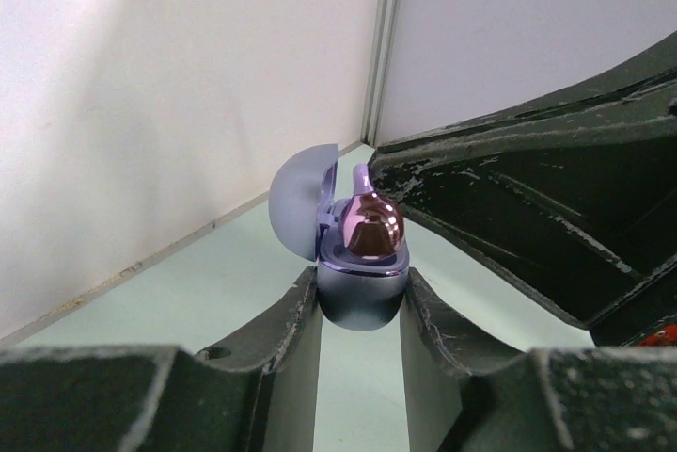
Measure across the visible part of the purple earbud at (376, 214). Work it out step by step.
True size: about 1.6 cm
Opposite edges: (347, 207), (403, 221)
Size in pixels = sqrt((403 - 347)^2 + (221 - 207)^2) = 58 px
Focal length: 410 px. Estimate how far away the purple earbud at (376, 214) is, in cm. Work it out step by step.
Depth = focal length * true size / size in pixels = 410 * 1.6 / 58 = 11.3 cm
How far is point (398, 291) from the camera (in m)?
0.115
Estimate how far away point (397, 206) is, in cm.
11.3
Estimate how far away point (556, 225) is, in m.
0.114
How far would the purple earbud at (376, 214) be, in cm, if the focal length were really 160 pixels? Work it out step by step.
Depth = focal length * true size / size in pixels = 160 * 1.6 / 58 = 4.4 cm
